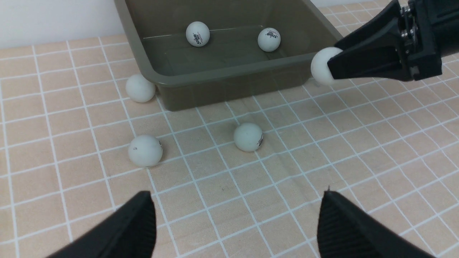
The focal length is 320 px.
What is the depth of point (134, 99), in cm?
45.2
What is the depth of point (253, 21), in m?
0.622
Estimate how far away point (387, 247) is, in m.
0.079
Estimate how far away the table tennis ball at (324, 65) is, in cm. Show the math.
Real size ≈ 3.8 cm
Edges: (320, 83), (329, 47)
Size in pixels = sqrt((329 - 320)^2 + (83 - 47)^2) = 37 px
Depth = focal length * real size / size in pixels = 320 * 3.8 / 37 = 32.9 cm
